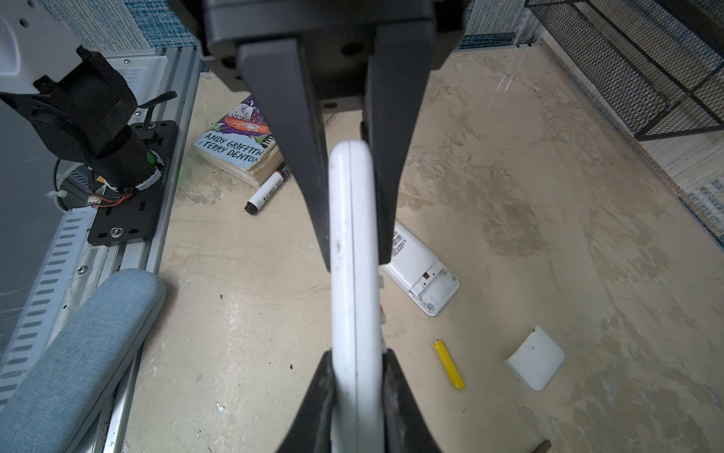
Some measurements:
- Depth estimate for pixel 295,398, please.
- 0.246 m.
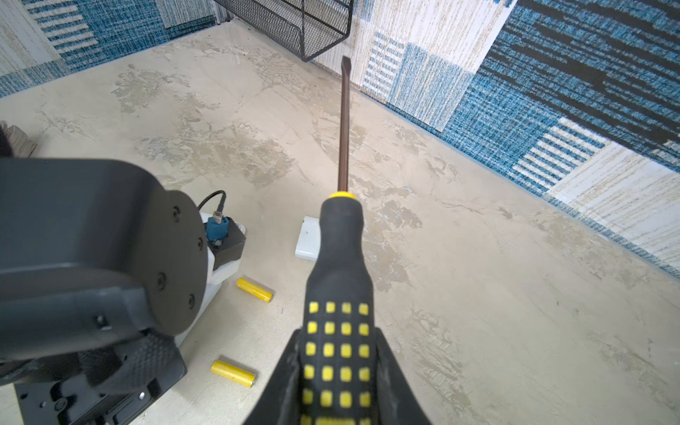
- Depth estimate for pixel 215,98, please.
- 0.444 m.
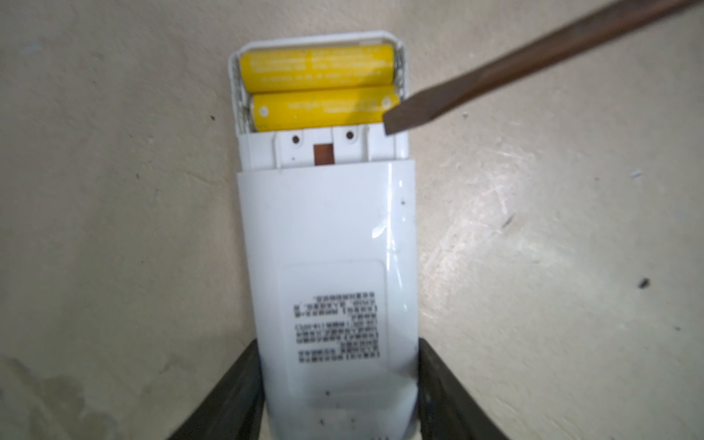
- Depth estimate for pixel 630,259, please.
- 0.087 m.
